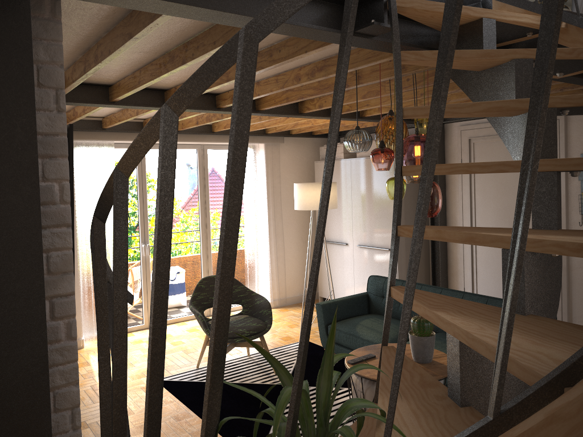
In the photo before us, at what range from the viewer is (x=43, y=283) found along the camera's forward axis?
143 cm

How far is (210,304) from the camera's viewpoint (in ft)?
15.9

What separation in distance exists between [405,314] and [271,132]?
576 centimetres

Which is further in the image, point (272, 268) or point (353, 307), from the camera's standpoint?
point (272, 268)

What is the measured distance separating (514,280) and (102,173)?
5252 millimetres

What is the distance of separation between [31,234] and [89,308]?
4.43 m

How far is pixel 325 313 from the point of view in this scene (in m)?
4.70

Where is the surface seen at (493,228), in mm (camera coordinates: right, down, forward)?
(688, 107, 1719)

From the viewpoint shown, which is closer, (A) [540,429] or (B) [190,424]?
(A) [540,429]

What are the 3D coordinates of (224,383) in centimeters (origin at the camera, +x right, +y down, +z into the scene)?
(-59, 162, 439)

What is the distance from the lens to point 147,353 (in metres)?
5.26

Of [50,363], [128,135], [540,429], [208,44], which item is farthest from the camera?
[128,135]

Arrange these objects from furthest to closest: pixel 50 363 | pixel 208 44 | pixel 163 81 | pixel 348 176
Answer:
pixel 348 176 > pixel 163 81 > pixel 208 44 > pixel 50 363

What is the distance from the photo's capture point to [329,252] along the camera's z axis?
22.6ft

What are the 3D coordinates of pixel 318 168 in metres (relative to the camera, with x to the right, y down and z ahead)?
(0.37, -0.40, 6.98)

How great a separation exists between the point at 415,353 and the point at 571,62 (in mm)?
1849

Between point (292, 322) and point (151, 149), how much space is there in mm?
2732

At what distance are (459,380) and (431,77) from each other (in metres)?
2.55

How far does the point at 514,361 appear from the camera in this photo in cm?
113

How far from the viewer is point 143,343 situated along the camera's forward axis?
557cm

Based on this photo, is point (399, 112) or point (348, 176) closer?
point (399, 112)

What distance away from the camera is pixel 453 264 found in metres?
5.93

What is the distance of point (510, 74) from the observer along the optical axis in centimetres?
205
